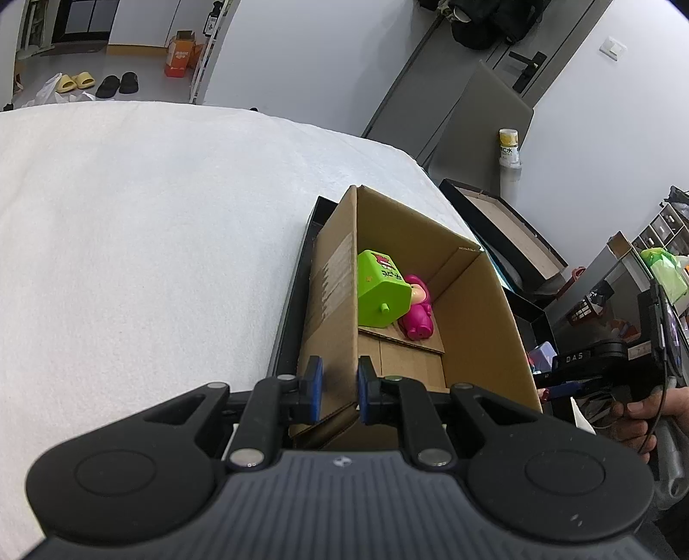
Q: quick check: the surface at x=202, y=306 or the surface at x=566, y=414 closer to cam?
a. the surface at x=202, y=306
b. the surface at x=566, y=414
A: a.
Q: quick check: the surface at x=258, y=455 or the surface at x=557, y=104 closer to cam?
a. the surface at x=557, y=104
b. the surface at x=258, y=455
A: b.
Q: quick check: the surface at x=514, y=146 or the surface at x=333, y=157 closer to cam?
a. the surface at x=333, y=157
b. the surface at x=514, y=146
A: a.
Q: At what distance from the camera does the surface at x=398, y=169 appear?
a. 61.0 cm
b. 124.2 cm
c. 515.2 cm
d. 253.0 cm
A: a.
